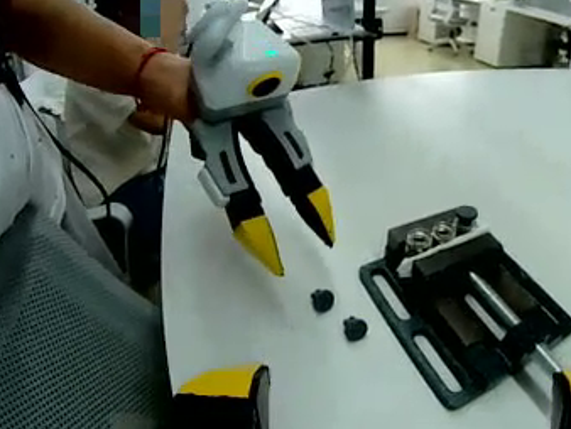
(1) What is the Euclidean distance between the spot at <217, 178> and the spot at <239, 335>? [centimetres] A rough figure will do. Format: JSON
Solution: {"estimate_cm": 13}
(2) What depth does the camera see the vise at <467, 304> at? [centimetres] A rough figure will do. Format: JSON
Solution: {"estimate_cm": 24}
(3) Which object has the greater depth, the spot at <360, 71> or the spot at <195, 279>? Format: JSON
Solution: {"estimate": "spot at <360, 71>"}
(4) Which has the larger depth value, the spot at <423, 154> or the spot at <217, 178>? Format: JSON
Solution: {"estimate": "spot at <423, 154>"}
